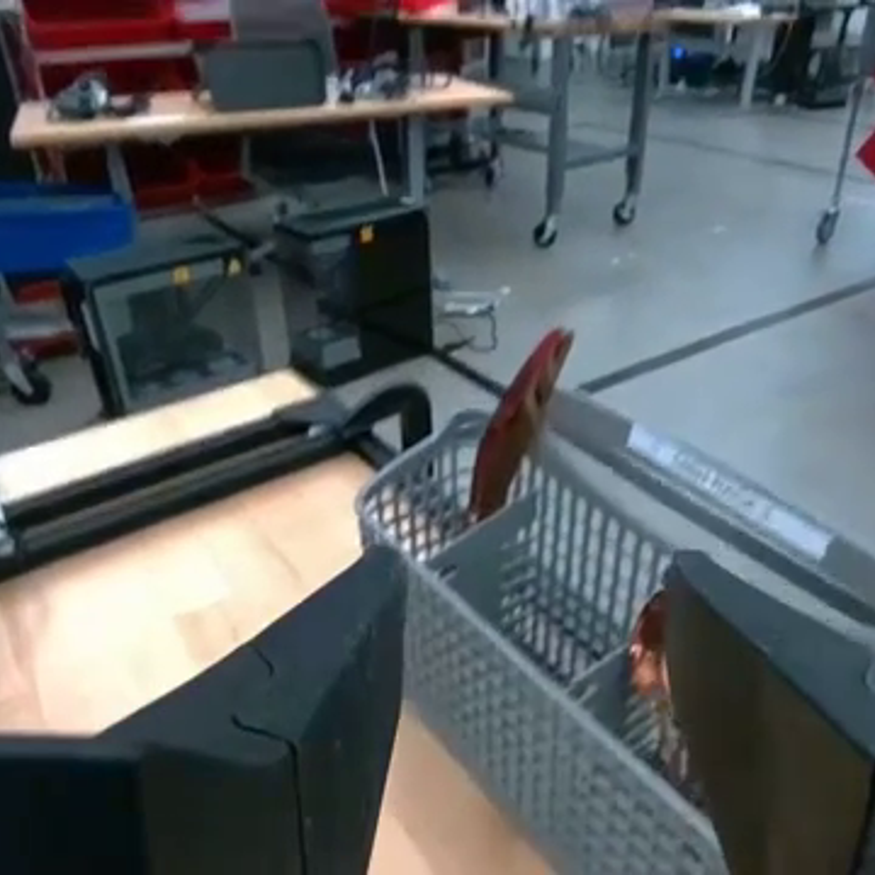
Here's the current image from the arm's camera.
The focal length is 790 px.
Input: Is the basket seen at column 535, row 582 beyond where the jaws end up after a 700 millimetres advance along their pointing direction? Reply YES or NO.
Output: NO
